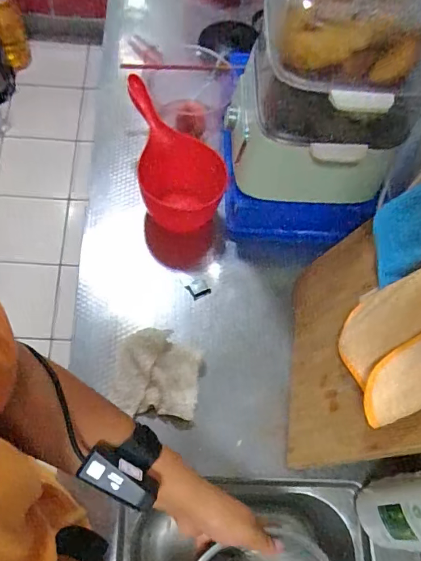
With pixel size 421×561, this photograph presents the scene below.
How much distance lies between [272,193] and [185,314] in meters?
0.232

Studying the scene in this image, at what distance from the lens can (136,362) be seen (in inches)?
25.63

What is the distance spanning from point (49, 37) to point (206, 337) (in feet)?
6.823

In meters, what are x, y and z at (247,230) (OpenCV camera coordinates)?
(0.061, -0.075, 0.806)

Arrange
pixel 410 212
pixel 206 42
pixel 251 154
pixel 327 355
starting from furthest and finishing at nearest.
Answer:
pixel 206 42, pixel 251 154, pixel 327 355, pixel 410 212

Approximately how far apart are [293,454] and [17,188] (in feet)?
5.308

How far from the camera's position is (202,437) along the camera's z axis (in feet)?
2.044

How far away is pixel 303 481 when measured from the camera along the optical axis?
61.3 centimetres

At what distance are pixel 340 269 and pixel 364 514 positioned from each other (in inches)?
14.20

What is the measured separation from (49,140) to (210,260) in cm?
151.8

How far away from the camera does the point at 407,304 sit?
494 millimetres

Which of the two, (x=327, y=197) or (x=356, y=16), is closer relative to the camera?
(x=356, y=16)

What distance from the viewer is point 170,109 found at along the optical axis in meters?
0.894

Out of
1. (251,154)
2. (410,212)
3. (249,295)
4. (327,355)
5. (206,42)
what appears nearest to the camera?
(410,212)

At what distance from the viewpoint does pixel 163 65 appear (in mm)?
901

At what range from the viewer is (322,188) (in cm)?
73.9

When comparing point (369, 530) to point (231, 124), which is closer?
point (369, 530)

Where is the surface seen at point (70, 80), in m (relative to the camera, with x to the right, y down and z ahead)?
(-0.638, -0.849, 2.184)

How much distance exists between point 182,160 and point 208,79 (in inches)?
8.46

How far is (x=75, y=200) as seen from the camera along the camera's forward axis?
1902 millimetres

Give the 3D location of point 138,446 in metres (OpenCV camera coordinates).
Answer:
(-0.067, 0.155, 0.378)

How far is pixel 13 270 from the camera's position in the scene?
162.6 cm

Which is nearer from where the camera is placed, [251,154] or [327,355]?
[327,355]
